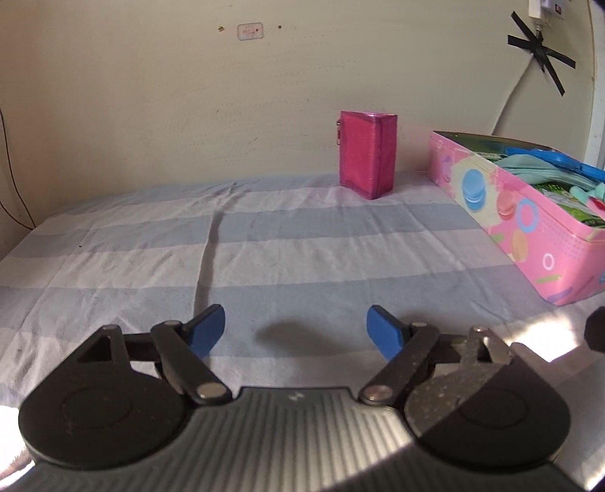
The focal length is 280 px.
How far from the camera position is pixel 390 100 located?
1.125 ft

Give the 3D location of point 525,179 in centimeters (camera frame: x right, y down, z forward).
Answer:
(26.2, -7.3, 23.3)

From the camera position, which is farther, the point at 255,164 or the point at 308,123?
the point at 255,164

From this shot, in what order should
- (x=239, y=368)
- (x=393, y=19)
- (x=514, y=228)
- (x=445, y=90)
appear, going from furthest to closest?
(x=445, y=90)
(x=393, y=19)
(x=514, y=228)
(x=239, y=368)

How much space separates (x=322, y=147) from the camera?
0.38 m

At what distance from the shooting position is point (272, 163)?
1.290 feet

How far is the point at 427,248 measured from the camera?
0.22m

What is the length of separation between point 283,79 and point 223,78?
79 millimetres

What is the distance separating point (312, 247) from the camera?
23.8 cm

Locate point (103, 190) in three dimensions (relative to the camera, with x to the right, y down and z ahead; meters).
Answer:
(-0.325, -0.089, 0.395)

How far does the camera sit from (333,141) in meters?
0.38

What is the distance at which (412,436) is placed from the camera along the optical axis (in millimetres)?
44

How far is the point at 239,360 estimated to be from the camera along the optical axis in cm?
15.0

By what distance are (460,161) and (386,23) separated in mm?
210

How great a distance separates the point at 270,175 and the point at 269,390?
364 mm

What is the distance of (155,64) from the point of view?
0.30 m

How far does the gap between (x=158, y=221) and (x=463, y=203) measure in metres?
0.36

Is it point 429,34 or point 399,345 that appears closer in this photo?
point 399,345

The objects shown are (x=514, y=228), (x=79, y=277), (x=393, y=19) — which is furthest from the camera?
(x=393, y=19)

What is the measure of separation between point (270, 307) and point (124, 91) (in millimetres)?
371

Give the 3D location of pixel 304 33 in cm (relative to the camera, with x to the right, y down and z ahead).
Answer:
(1.3, -26.9, 28.9)

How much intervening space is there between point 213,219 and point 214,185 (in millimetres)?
111
